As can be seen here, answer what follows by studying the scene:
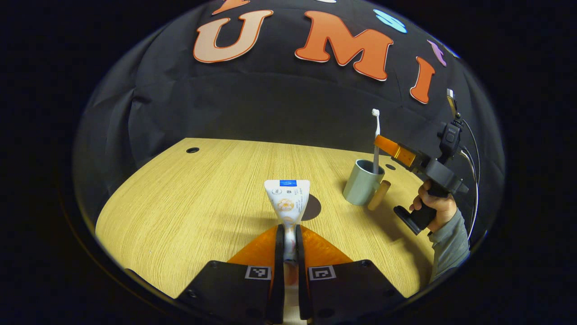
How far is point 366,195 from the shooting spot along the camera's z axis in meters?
0.324

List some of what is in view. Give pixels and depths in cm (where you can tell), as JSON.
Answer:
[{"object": "grey cup", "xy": [362, 182], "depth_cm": 31.3}, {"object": "dark round coaster", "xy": [313, 208], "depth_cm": 32.6}, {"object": "toothbrush", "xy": [375, 144]}, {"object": "small wooden cylinder", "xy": [379, 195], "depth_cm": 29.4}, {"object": "toothpaste", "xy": [287, 203], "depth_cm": 13.5}, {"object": "wooden table", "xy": [189, 203], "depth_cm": 27.5}]

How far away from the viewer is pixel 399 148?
20.5 centimetres

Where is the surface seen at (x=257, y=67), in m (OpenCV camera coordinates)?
(-0.124, -0.432, 0.417)

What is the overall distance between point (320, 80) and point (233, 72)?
1.149 ft

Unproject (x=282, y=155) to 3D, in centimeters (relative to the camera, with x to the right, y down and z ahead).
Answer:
(-2.7, -5.0, 55.8)

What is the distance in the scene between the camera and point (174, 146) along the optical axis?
20.31 inches

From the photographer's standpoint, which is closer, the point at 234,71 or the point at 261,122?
the point at 234,71

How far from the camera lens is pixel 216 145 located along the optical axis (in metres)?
0.571

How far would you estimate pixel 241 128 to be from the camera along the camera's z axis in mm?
607

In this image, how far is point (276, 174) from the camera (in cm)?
43.9

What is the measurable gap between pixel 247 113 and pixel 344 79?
44.1cm

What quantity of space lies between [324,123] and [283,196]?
557mm

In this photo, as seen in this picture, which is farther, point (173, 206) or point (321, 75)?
point (321, 75)

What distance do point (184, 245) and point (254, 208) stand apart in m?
0.186

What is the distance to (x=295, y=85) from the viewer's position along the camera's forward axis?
48.5 cm

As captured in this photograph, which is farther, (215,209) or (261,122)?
(261,122)

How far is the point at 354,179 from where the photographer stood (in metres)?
0.329
